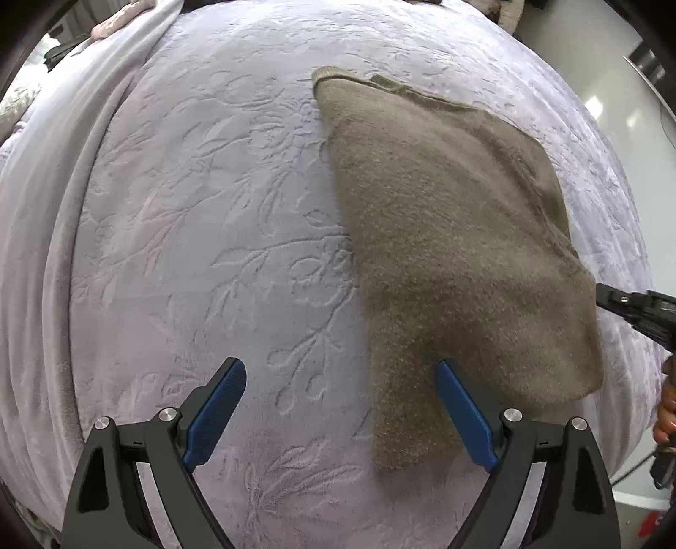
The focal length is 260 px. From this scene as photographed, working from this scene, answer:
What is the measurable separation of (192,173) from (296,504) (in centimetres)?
26.4

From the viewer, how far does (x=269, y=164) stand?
0.19m

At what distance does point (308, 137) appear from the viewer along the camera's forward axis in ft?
0.65

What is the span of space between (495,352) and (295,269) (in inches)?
5.24

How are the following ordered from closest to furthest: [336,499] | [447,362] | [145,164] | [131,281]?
[447,362] → [336,499] → [131,281] → [145,164]

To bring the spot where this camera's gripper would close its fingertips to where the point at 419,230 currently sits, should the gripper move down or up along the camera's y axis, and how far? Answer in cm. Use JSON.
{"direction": "up", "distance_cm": 6.6}

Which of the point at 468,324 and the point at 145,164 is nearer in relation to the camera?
the point at 468,324

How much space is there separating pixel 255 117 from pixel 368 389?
25.0 cm

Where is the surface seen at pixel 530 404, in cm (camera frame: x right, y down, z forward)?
(11.4, 7.0, 11.3)

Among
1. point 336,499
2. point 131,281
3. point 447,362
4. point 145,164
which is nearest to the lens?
point 447,362

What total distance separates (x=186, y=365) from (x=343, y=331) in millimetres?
107

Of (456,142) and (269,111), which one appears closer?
(456,142)

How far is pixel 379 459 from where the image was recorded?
122 mm

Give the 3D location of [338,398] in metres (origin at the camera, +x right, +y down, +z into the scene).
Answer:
(-0.001, 0.068, 0.149)

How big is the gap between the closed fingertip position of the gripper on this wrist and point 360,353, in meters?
0.03

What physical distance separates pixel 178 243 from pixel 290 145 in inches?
4.80

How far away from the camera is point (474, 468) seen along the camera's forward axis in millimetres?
144

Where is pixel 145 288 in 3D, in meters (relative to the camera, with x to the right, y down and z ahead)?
(-0.143, 0.001, 0.154)

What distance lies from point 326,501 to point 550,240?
0.834 feet

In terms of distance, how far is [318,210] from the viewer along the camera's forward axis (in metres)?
0.18

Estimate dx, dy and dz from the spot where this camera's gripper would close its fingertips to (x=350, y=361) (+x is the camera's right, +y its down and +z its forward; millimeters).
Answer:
(7, 11, 26)

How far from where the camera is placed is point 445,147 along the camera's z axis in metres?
0.16

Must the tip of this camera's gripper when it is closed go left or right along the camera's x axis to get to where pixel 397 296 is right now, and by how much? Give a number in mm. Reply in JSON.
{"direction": "right", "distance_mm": 30}

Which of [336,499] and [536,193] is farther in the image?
[536,193]

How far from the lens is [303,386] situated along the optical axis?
0.15 m

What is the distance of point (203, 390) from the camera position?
0.08 meters

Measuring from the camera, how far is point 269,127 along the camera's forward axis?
0.20 metres
